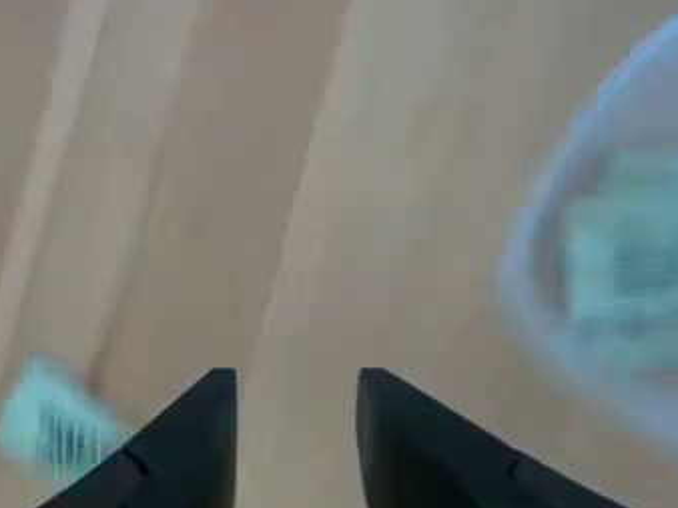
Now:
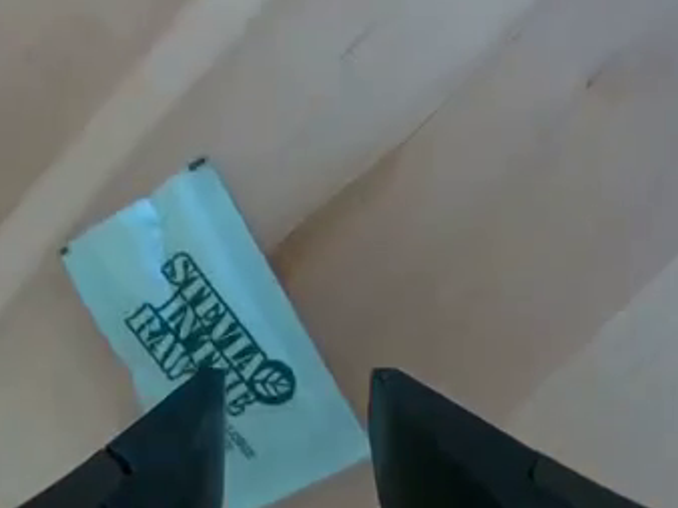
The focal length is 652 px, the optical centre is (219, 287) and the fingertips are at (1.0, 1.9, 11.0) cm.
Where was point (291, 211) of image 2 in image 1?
[90, 347]
